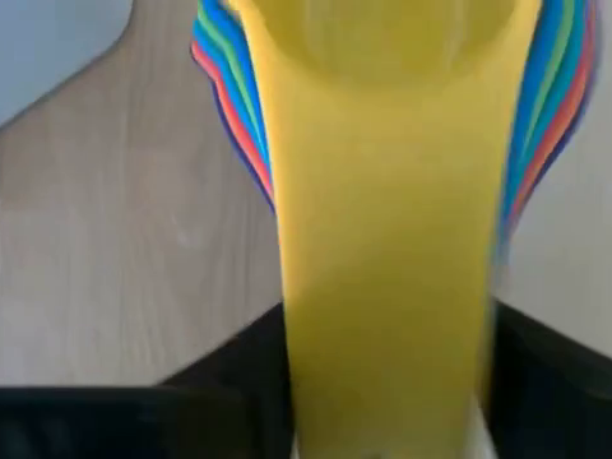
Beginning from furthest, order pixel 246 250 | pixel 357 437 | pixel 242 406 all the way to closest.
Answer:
pixel 246 250
pixel 357 437
pixel 242 406

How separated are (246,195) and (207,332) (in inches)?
2.09

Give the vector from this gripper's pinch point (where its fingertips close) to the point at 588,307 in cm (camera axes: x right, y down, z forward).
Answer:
(8.2, 0.9, 3.3)

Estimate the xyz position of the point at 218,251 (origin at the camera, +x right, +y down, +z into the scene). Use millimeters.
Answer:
(-32, 8, 156)

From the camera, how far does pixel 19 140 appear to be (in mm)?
164

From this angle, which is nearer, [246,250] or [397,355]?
[397,355]

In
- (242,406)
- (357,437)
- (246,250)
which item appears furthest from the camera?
(246,250)

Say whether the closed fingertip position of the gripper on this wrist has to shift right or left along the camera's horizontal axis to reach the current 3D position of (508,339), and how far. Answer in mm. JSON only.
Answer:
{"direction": "right", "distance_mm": 17}

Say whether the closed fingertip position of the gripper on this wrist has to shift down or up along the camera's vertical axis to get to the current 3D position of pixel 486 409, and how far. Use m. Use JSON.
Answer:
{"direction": "down", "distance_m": 0.018}

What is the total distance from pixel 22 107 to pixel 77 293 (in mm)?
71

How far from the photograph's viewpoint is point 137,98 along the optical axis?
0.159 meters

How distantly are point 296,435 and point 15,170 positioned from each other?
0.493 ft

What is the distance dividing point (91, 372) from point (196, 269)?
5.7cm

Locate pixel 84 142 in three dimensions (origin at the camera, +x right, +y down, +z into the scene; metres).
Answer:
(-0.082, -0.033, 0.161)

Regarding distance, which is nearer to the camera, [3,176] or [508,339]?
[508,339]

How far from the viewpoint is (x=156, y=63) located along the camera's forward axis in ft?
0.516

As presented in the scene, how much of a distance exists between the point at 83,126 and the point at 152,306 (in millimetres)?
72

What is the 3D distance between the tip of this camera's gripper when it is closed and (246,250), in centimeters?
6.4

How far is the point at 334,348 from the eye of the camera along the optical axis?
0.070 m

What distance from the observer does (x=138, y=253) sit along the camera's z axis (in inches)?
6.30

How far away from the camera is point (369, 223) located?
61 mm

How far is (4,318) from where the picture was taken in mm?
167

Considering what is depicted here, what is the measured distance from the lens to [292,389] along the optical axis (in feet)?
0.250

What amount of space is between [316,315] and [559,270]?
0.380ft

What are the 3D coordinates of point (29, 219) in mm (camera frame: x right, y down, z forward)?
(-104, -4, 164)

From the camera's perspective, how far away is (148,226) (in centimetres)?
15.9

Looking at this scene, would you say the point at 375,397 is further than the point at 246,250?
No
